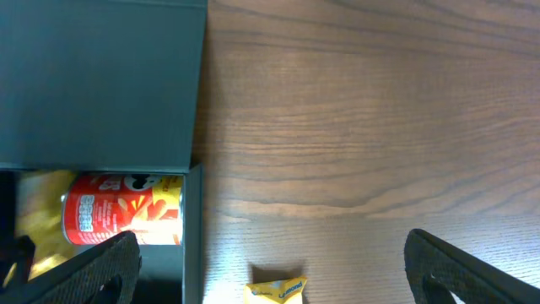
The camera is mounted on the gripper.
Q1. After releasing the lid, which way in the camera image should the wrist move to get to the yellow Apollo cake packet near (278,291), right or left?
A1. Right.

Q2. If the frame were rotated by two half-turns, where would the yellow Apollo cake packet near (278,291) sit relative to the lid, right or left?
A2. Right.

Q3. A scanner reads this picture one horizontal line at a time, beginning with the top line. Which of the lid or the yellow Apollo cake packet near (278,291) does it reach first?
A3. The lid.

